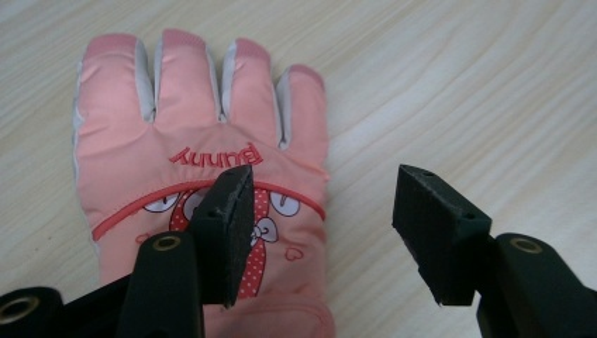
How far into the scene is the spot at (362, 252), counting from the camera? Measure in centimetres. 14.0 centimetres
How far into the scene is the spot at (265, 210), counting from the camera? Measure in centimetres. 11.8 centimetres
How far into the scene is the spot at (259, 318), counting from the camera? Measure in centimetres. 8.4 centimetres
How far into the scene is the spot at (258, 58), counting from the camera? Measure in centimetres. 15.3 centimetres
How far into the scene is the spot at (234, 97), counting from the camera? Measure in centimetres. 13.6 centimetres
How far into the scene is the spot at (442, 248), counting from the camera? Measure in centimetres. 7.4 centimetres
